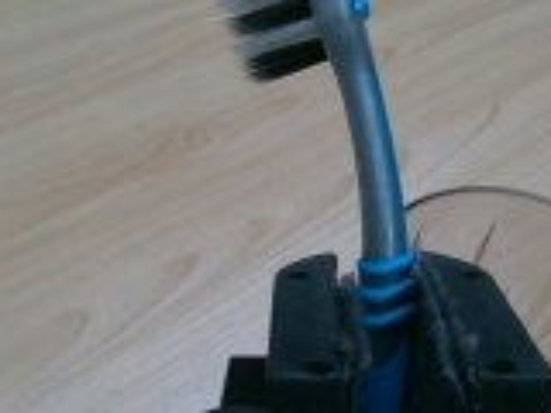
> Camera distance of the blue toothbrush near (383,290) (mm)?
Roughly 96 millimetres.
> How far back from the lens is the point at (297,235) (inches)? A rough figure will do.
Roughly 13 inches from the viewpoint.
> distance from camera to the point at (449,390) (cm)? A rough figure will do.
About 8 centimetres.
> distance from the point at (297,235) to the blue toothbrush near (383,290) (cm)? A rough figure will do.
About 22 centimetres, straight-line.
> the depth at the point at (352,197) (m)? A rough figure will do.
Looks like 0.34 metres.
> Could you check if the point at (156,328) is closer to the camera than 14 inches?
yep
